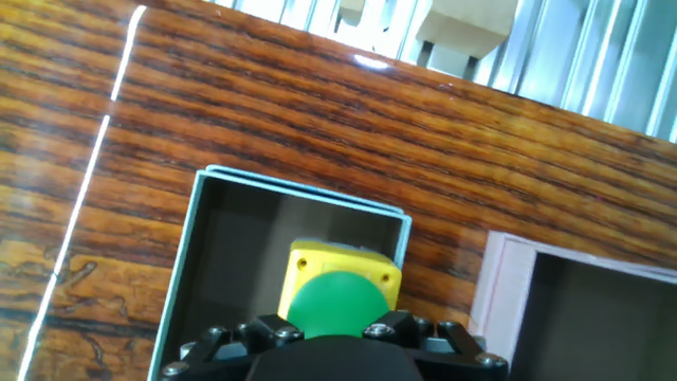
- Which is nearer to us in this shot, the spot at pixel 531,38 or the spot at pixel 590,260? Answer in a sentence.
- In the depth comparison of the spot at pixel 531,38 and the spot at pixel 590,260, the closer one is the spot at pixel 590,260.
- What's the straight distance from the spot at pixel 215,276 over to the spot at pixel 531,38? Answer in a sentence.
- A string stretched from the spot at pixel 215,276 to the spot at pixel 531,38 would measure 32.0 cm.
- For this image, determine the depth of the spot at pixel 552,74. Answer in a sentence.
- The z-distance from the camera to the spot at pixel 552,74 is 39.7 cm.
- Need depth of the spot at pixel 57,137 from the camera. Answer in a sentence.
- In this image, the depth of the spot at pixel 57,137 is roughly 37.9 cm.
